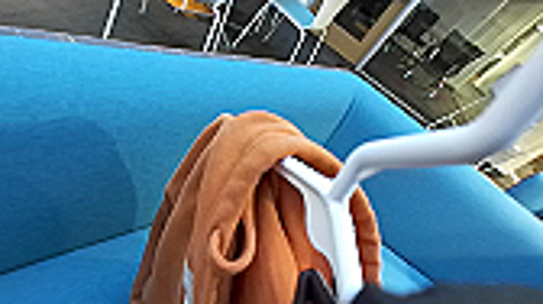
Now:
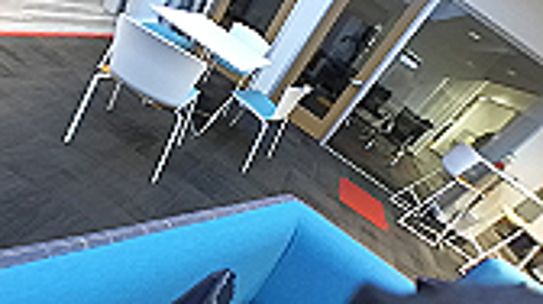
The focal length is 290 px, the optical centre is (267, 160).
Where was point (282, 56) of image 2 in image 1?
out of view
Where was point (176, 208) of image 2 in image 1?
hidden
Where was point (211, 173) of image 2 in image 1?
hidden
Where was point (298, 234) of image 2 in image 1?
[353, 109]
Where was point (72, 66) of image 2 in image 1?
out of view
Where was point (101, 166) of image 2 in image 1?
hidden
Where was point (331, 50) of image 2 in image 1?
out of view
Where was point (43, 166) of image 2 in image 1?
hidden
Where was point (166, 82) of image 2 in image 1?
out of view
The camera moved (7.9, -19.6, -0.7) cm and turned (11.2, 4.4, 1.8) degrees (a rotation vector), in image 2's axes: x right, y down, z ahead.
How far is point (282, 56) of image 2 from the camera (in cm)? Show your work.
Same point in image 1: out of view, so can't triangulate
Depth ≈ 313.6 cm
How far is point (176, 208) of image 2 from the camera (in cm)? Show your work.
Same point in image 1: hidden, so can't triangulate
Depth ≈ 154.4 cm
